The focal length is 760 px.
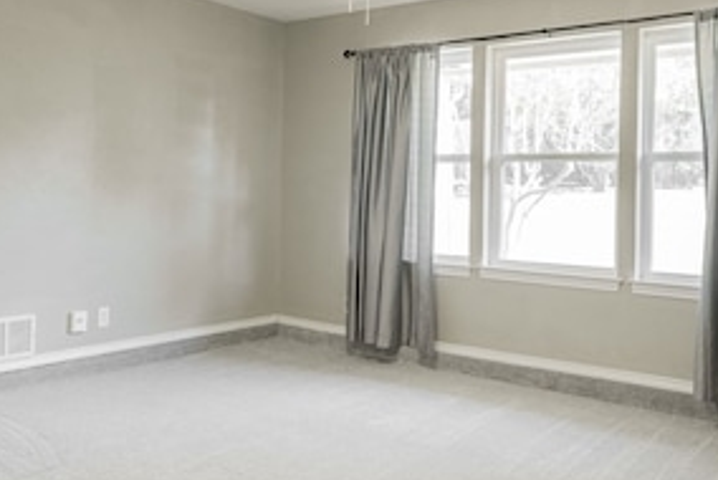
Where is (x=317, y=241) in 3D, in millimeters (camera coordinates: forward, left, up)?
(6068, 334, 4)

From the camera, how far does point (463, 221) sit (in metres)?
5.39

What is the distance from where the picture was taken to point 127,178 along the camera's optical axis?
5.12 metres

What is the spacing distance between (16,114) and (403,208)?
2.59 meters

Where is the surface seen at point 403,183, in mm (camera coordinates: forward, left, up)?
(5422, -314, 417)

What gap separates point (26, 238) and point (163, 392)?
123 cm

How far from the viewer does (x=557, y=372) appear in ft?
16.0

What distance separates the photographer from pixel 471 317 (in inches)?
208

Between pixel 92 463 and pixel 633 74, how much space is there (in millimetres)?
3639

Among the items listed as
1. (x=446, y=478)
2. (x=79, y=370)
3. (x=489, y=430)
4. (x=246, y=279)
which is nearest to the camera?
(x=446, y=478)

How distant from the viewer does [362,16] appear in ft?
18.8

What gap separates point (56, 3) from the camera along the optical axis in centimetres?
459

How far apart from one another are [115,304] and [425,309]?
2104 millimetres

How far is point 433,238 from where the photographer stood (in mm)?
5354

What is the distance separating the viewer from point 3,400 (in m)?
4.29

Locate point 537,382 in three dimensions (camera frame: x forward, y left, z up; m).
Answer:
(4.97, -1.14, -0.90)

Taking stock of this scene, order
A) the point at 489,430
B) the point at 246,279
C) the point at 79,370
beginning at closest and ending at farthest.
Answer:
the point at 489,430
the point at 79,370
the point at 246,279

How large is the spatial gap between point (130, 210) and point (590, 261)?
3.04 meters

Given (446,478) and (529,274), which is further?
(529,274)

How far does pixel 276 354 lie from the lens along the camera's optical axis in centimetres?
568

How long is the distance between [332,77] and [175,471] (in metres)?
3.46

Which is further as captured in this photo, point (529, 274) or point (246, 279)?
point (246, 279)
